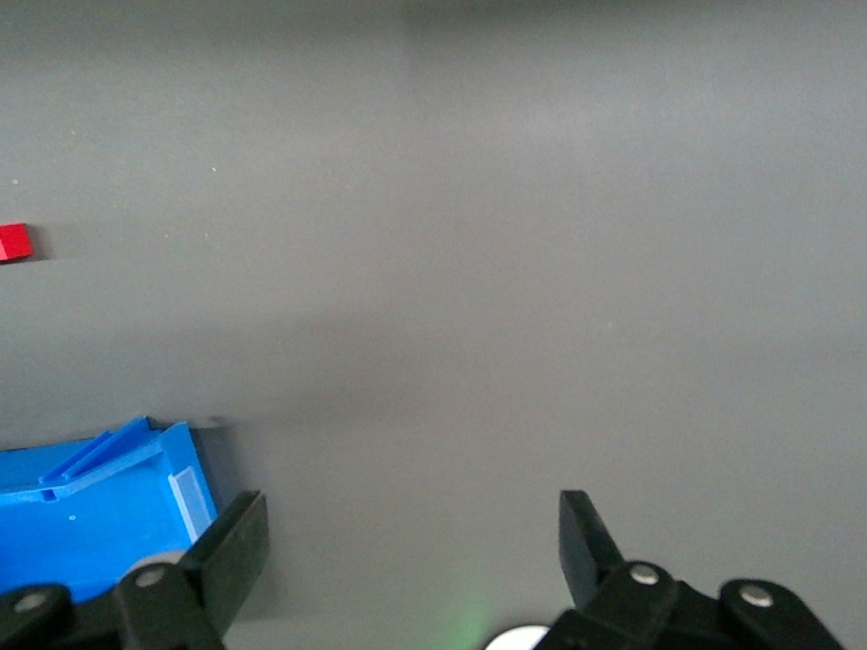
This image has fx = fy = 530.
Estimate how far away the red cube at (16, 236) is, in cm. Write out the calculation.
Real span ≈ 3.7 cm
Edges: (16, 224), (16, 257)
Apparent span = 257 - 224 = 33 px
Distance from the camera = focal length × real span / apparent span = 530 × 3.7 / 33 = 59.4 cm
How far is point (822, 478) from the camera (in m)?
0.63
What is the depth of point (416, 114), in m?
0.52
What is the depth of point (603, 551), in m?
0.12
